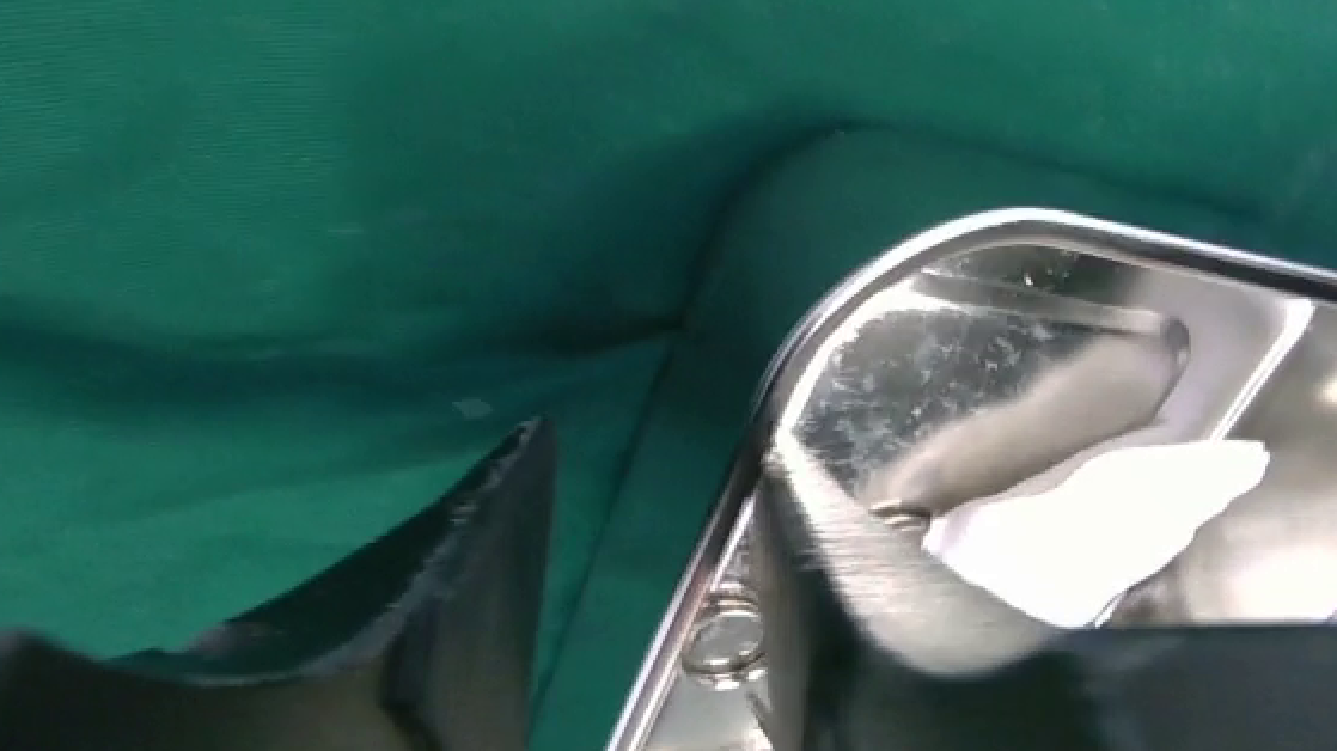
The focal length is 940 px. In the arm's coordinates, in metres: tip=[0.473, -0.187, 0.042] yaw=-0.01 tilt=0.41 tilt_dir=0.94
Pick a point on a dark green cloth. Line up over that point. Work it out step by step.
Dark green cloth: pixel (374, 34)
Going straight down, the gripper lands at: (655, 429)
Gap right in the image ≈ -0.035 m
Gap up in the image ≈ 0.060 m
Image right, in the arm's axes = (cos(yaw), sin(yaw)) = (cos(-0.01), sin(-0.01)) = (1.000, -0.010)
Image up, in the arm's axes = (-sin(yaw), cos(yaw)) = (0.010, 1.000)
Move = gap right × image right + gap up × image up = -0.035 × (1.000, -0.010) + 0.060 × (0.010, 1.000) = (-0.034, 0.060) m
Goal = tip + move = (0.473, -0.187) + (-0.034, 0.060) = (0.439, -0.127) m
Length of the move = √((-0.034)² + 0.060²) = 0.069 m
Already lined up (within 0.02 m)? 0.069 ≥ 0.02, so no
